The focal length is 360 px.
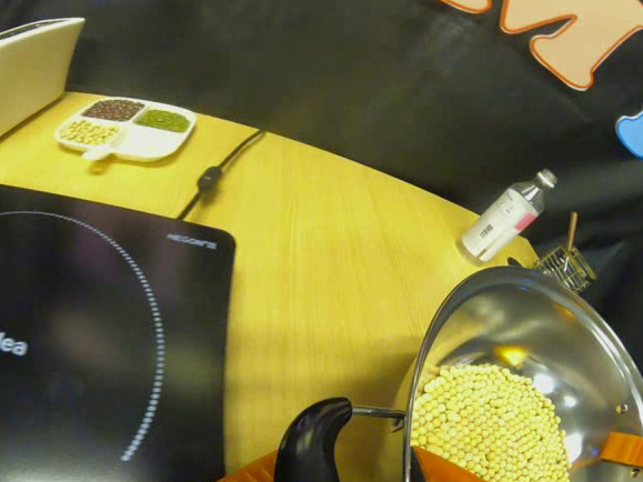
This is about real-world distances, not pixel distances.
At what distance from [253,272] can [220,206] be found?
0.095m

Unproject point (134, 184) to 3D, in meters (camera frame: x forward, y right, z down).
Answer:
(0.315, -0.184, -0.070)

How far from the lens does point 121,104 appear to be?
1.279 ft

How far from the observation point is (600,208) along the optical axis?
573 mm

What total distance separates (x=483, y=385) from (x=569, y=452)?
110mm

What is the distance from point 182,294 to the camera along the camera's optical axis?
201mm

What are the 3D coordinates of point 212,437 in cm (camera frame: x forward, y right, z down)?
(14.3, -5.7, 10.6)

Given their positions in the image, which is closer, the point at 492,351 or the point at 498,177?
the point at 492,351

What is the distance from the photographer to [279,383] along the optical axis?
0.745 feet

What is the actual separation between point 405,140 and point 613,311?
0.648 meters

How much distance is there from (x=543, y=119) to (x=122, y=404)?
644 mm

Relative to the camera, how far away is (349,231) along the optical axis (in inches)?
15.90

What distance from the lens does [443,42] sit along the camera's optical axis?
15.80 inches

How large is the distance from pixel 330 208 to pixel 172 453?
0.345 m

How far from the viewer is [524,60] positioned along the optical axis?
0.396 meters

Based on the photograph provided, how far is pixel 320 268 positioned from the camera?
338mm

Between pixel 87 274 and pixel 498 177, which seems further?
pixel 498 177

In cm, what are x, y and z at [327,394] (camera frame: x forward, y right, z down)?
(23.5, 0.3, 12.6)

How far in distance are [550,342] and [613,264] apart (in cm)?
60.8

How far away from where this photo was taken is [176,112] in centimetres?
42.6

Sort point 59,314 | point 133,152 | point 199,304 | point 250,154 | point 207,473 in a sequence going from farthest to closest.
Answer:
point 250,154 → point 133,152 → point 199,304 → point 59,314 → point 207,473

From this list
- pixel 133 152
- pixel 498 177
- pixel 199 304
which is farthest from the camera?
pixel 498 177
